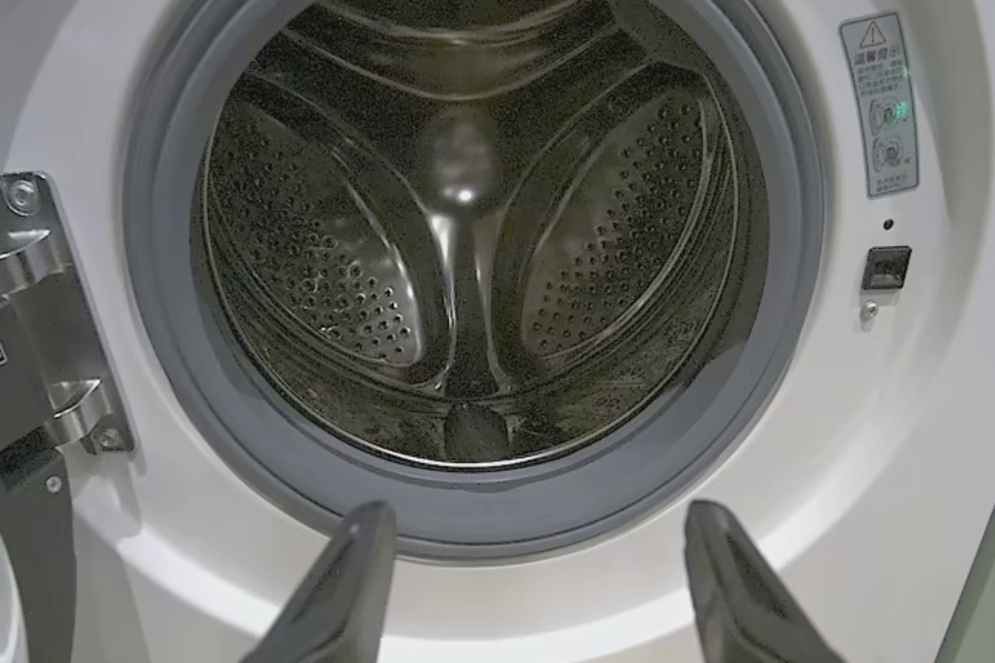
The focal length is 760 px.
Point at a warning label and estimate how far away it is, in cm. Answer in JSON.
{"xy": [875, 42], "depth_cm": 32.1}
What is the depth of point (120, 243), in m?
0.34
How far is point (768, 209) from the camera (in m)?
0.36
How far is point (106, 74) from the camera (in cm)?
30.4
